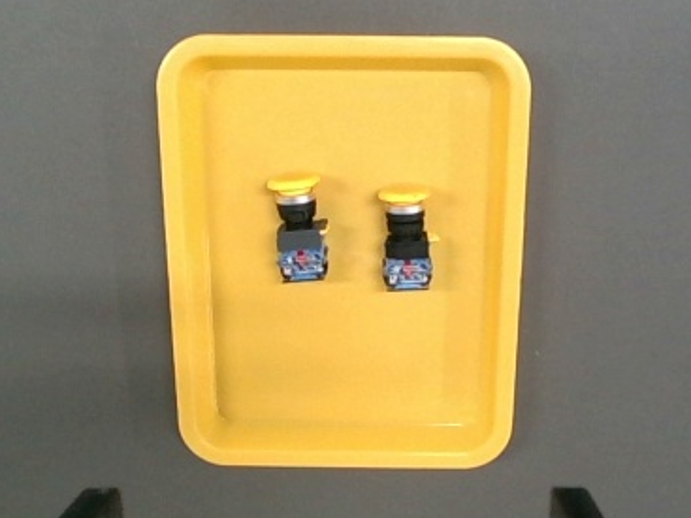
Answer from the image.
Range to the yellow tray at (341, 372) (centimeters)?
59.6
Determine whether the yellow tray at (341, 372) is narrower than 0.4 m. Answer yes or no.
yes
